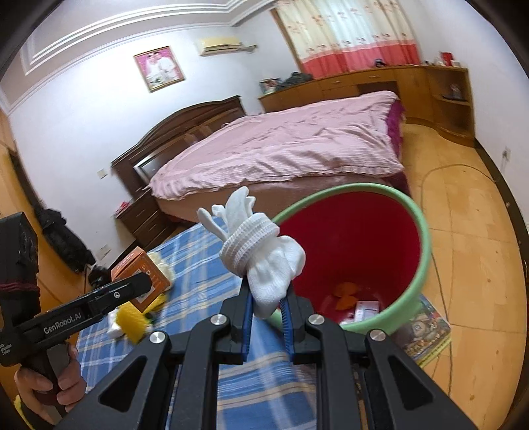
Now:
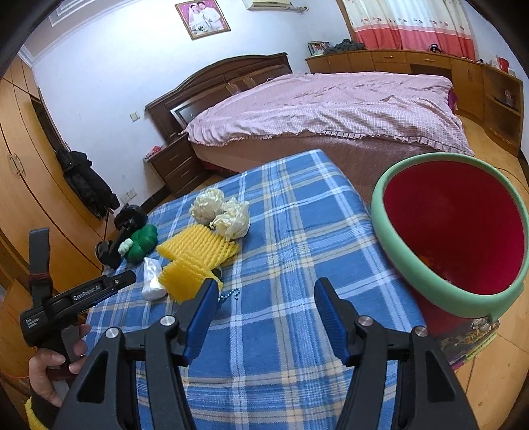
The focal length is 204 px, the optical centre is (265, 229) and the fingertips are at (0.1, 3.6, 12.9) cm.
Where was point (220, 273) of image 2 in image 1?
[153, 316]
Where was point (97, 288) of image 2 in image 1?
[78, 316]
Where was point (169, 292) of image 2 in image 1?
[125, 331]
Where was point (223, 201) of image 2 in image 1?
[157, 263]
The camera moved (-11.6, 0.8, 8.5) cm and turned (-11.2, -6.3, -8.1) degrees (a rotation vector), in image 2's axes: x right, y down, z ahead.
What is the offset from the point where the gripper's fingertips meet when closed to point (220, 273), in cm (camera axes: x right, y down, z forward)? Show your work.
Same point in image 1: (153, 316)
Lens distortion: too large to triangulate
Depth by eye ≈ 23.7 cm
Right of the camera ≈ -5.4 cm
Down from the camera ≈ 5.2 cm
From the fingertips = (right, down, depth) − fingertips = (-5.4, 5.2, 23.7) − (0.1, 3.6, 12.9) = (-5.5, 1.6, 10.8) cm
Between the fingers? no
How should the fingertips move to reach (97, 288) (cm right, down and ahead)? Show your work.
Same point in image 1: (78, 316)
Lens distortion: too large to triangulate
Depth by eye ≈ 14.5 cm
Right of the camera ≈ -16.8 cm
Down from the camera ≈ 5.8 cm
From the fingertips = (right, down, depth) − fingertips = (-16.8, 5.8, 14.5) − (0.1, 3.6, 12.9) = (-16.9, 2.2, 1.6) cm
Between the fingers? no
